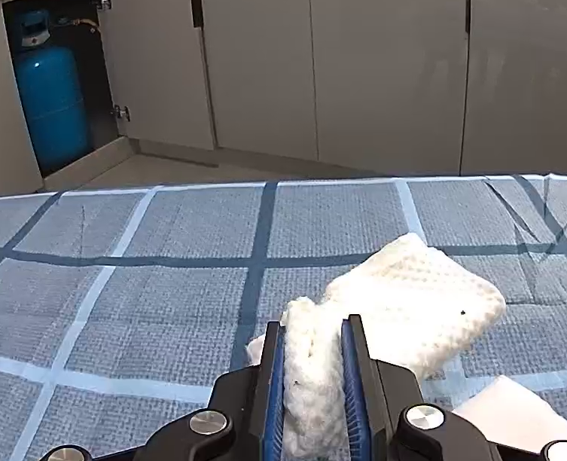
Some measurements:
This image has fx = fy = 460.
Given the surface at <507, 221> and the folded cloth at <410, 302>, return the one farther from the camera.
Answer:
surface at <507, 221>
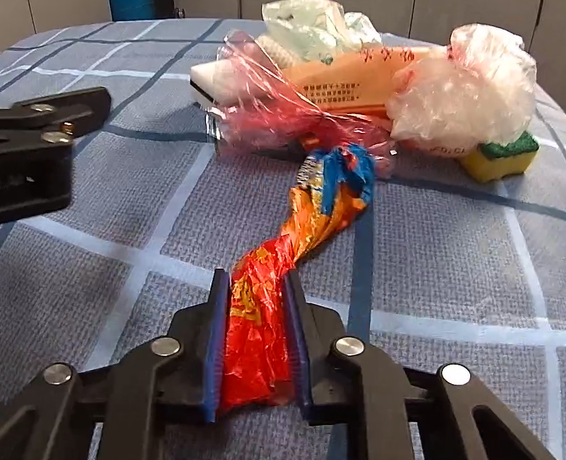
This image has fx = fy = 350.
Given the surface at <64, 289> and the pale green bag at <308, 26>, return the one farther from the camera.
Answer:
pale green bag at <308, 26>
